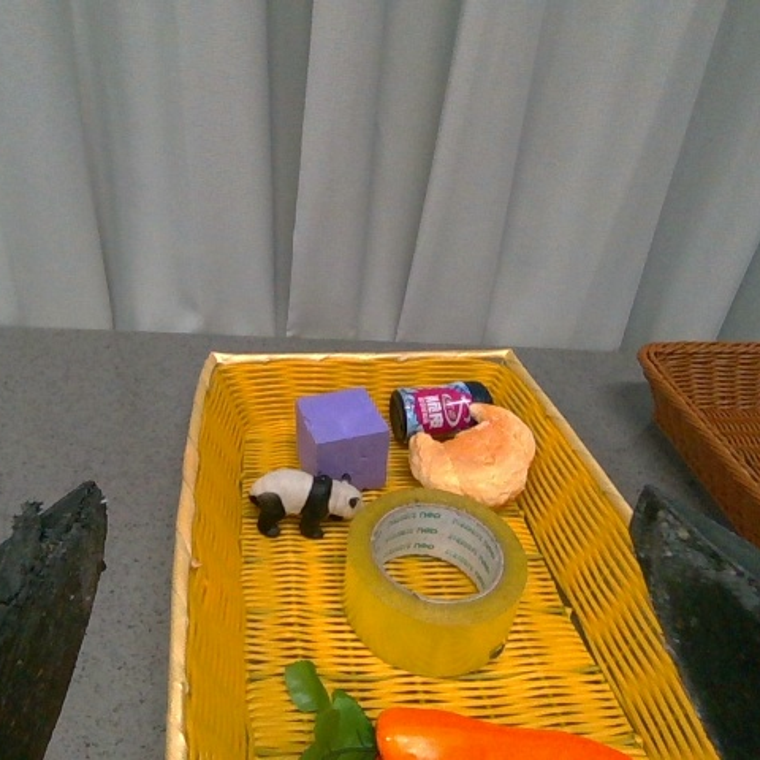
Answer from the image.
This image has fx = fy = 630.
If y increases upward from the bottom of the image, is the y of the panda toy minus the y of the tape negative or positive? positive
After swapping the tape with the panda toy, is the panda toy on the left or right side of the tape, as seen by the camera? right
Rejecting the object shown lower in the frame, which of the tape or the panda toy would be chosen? the panda toy
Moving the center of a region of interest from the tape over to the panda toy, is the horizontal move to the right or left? left
